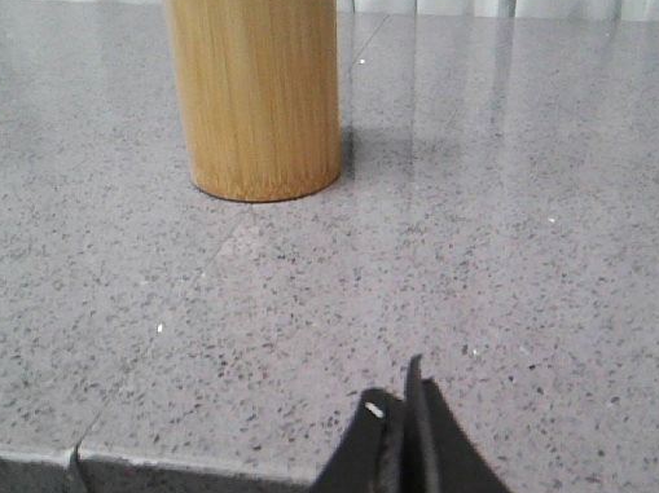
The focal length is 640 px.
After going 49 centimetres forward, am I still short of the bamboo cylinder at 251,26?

No

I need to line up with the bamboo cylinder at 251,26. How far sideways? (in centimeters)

Left: 6.4 centimetres

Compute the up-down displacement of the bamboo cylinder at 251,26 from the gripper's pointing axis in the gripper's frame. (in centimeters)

Up: 6.8 centimetres

